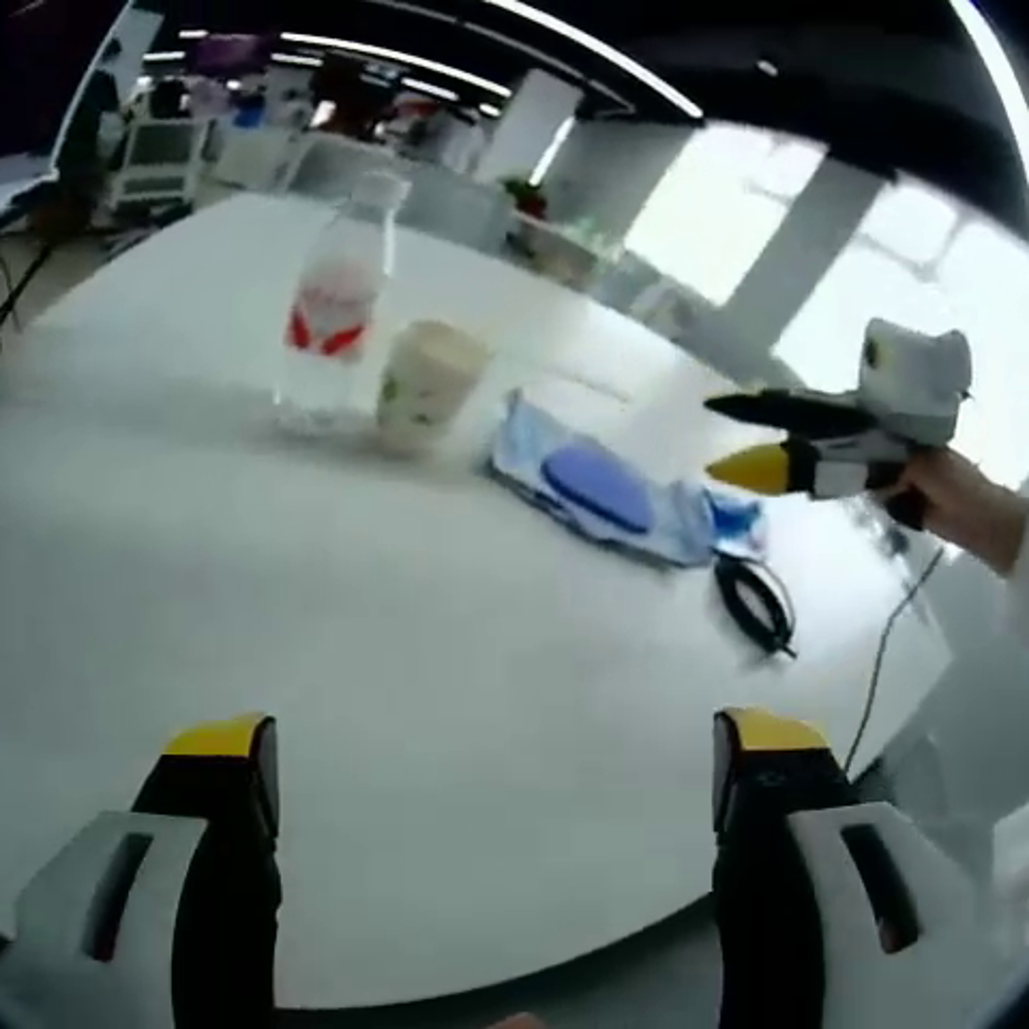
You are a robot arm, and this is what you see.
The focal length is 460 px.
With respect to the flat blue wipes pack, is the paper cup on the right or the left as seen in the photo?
left
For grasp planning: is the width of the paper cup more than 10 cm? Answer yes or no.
No.
